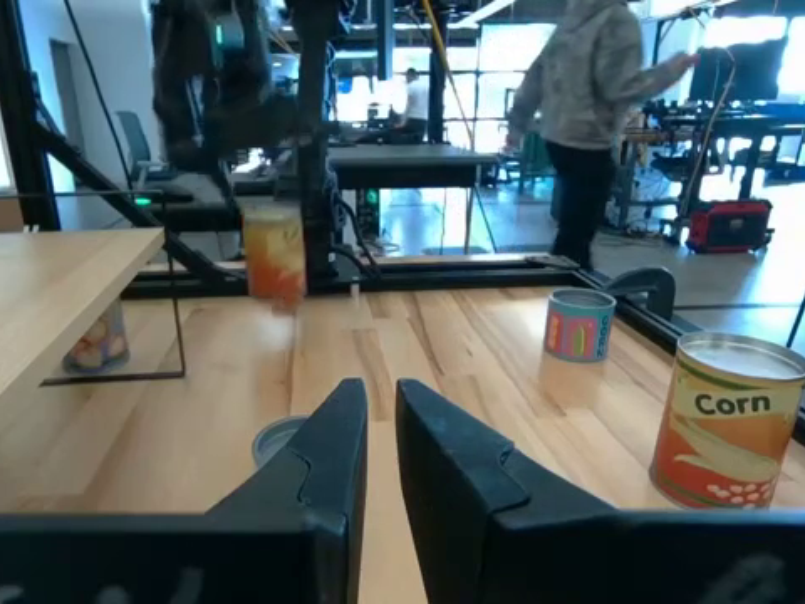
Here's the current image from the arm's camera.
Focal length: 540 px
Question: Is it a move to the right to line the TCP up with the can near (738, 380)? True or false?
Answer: True

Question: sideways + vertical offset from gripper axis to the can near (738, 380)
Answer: Right 22.0 centimetres, down 9.4 centimetres

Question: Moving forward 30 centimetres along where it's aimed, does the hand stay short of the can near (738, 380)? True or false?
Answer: False

